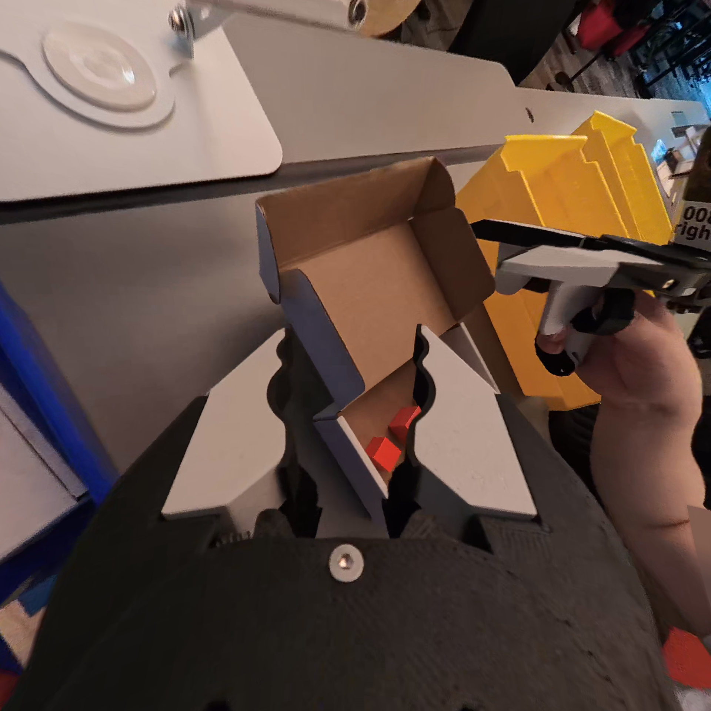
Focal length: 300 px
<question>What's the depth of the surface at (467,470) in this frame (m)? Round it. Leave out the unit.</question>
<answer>0.07</answer>
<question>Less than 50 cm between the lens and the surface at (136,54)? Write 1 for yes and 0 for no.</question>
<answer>1</answer>
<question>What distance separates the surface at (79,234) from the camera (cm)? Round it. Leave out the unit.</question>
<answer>19</answer>
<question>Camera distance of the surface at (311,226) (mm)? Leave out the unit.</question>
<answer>182</answer>
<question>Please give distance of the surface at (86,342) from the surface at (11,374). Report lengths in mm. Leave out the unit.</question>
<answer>50</answer>
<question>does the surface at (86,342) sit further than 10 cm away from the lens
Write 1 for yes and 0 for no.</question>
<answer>1</answer>
